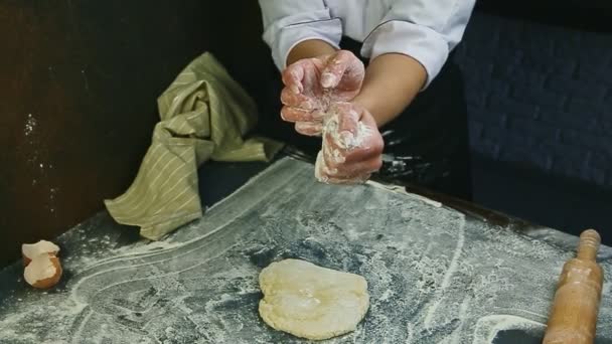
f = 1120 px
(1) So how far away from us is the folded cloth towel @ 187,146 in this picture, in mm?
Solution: about 1853 millimeters
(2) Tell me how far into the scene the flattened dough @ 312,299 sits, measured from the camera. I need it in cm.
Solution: about 157.6 centimeters
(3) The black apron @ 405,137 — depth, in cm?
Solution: about 183.5 centimeters
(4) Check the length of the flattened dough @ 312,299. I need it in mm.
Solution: about 149 millimeters
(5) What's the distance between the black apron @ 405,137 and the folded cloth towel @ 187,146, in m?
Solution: about 0.360 meters
